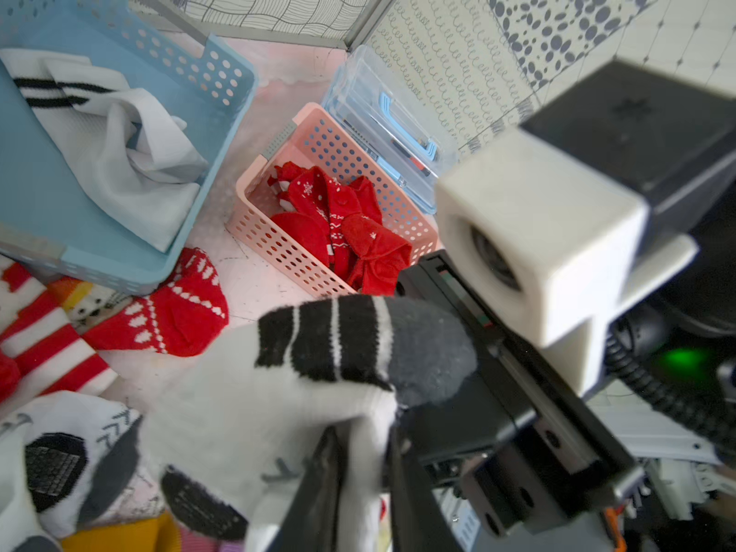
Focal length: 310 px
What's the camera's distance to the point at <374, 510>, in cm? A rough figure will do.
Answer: 8 centimetres
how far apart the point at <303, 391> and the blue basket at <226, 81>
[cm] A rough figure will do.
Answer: 43 centimetres
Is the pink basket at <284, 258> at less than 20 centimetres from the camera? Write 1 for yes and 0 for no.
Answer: 0
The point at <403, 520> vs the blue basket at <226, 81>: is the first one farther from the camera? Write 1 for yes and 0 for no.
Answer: 0
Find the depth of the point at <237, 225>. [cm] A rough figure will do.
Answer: 37 centimetres
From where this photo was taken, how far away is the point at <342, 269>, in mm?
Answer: 437 millimetres
